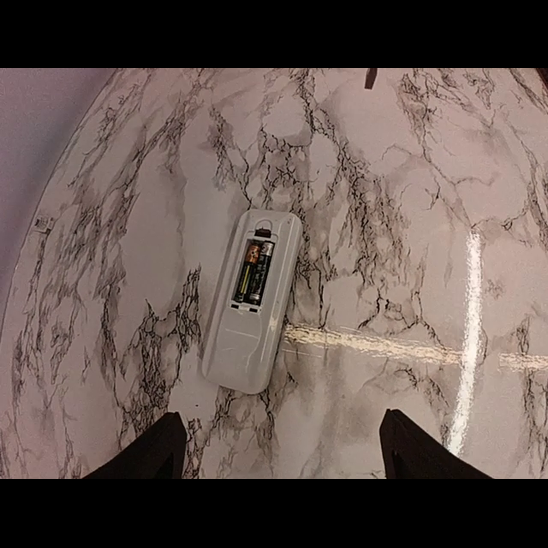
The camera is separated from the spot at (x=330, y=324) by 7.8 inches.
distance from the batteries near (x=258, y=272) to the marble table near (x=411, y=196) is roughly 5.4 inches
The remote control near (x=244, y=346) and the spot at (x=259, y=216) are 3.7 inches apart.
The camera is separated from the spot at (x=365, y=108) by 9.7 inches.
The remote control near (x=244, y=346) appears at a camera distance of 7.3 inches.
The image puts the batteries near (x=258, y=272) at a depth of 7.8 inches.
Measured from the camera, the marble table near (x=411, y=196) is 8.3 inches away.
